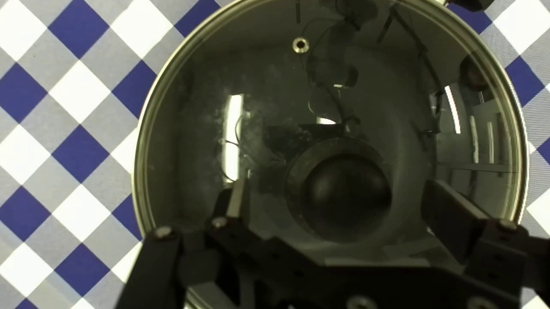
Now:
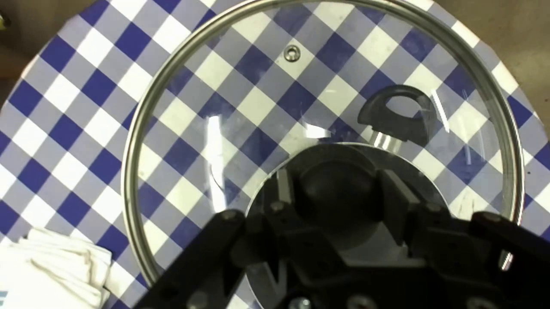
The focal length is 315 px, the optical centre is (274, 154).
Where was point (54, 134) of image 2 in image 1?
out of view
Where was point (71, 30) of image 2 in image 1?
out of view
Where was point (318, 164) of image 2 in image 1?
moved
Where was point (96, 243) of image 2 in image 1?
out of view
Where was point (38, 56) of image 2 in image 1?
out of view
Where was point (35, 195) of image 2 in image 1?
out of view
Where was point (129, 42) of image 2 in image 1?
out of view
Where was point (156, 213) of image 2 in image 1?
[32, 115]
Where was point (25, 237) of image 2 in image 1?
out of view
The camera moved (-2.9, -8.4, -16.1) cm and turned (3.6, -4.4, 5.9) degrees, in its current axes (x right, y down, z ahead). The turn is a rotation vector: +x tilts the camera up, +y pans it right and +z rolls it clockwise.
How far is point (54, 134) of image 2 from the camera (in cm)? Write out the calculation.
Same point in image 1: out of view, so can't triangulate
Depth ≈ 48.4 cm
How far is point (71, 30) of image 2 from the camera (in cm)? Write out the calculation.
Same point in image 1: out of view, so can't triangulate
Depth ≈ 46.9 cm
